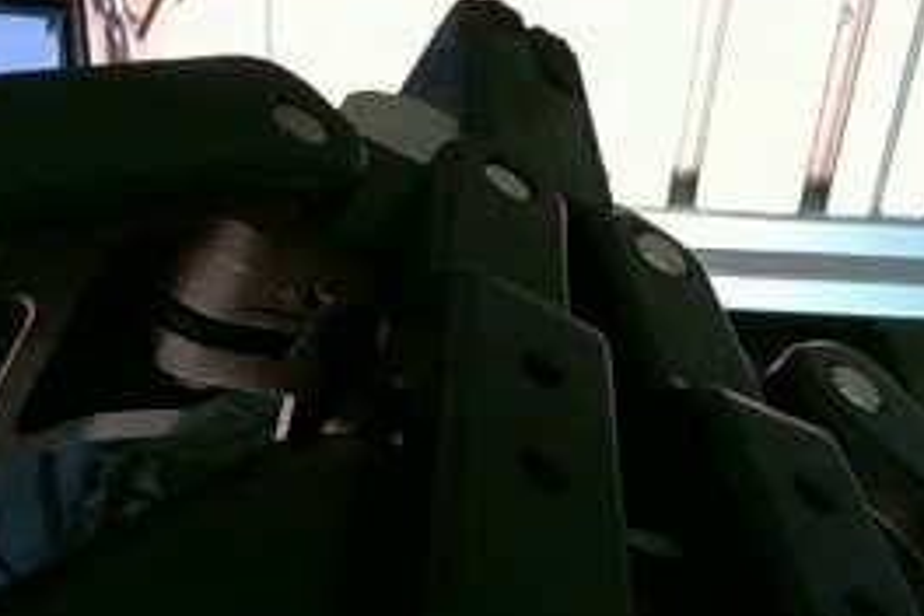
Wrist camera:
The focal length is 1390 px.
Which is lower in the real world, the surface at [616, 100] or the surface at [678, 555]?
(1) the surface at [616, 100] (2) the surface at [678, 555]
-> 1
